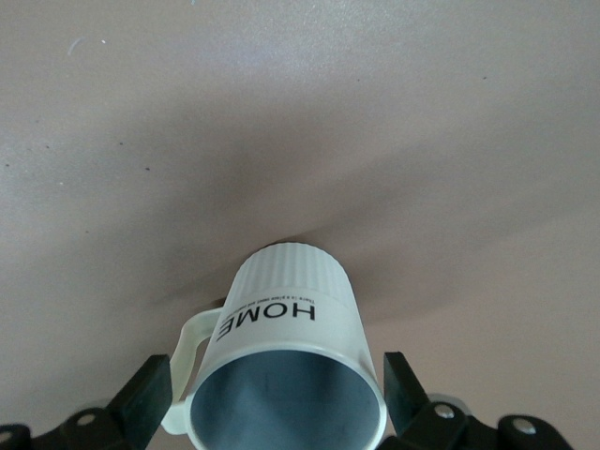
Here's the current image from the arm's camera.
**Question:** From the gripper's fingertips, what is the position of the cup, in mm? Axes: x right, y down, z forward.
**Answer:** [2, 28, 42]

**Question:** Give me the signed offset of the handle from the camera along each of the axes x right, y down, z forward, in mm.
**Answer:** [-66, 66, 229]

